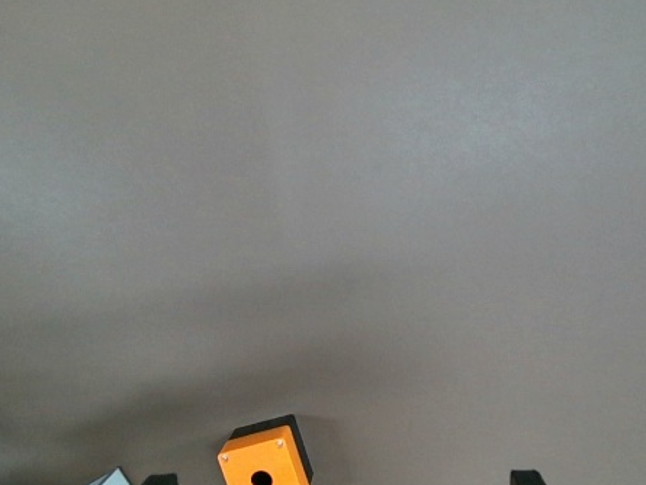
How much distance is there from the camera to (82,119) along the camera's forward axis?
62.2 centimetres

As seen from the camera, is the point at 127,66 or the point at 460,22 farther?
the point at 127,66

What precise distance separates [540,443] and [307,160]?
402 mm

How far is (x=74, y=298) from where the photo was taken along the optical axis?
642 mm

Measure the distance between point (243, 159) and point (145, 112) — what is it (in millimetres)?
111

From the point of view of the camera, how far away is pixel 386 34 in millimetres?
573

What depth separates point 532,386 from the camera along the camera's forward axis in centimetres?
58.7

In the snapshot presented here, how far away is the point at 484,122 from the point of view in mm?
568

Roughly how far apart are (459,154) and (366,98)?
0.365ft

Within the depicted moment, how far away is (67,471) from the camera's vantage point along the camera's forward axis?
2.178ft

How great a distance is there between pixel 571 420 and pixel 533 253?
19.3 centimetres

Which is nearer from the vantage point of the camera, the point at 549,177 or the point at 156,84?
the point at 549,177

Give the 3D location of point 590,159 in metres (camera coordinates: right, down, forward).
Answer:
(0.275, -0.086, 0.557)

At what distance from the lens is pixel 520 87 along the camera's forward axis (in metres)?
0.560

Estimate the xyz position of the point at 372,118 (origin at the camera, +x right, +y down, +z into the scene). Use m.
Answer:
(0.052, -0.127, 0.583)

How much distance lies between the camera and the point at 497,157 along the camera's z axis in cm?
57.0

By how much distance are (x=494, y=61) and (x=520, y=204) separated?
0.146 meters

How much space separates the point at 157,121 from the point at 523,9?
1.278ft

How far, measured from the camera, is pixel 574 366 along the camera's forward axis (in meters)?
0.579

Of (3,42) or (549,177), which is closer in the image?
(549,177)

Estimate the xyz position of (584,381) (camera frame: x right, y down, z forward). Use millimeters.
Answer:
(285, 151, 579)
